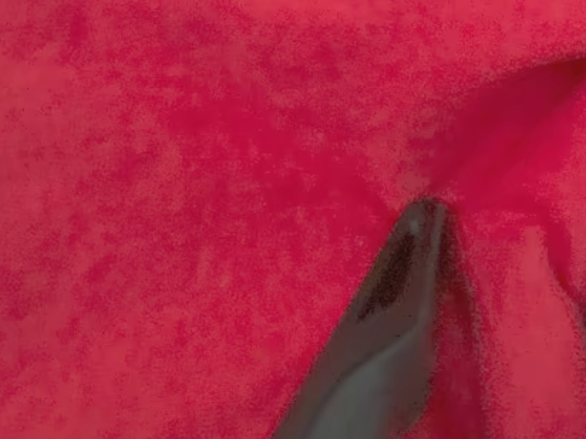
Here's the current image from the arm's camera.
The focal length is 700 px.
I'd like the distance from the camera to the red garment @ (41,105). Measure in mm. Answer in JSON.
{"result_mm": 127}
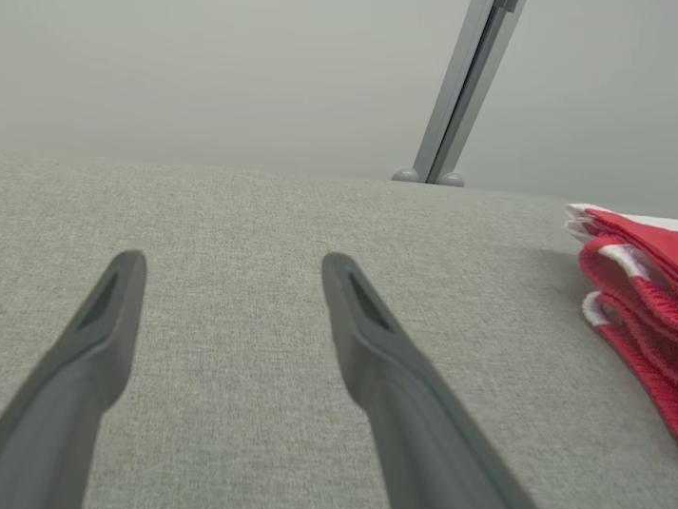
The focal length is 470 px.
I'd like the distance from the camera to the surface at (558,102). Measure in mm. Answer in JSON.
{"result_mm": 705}
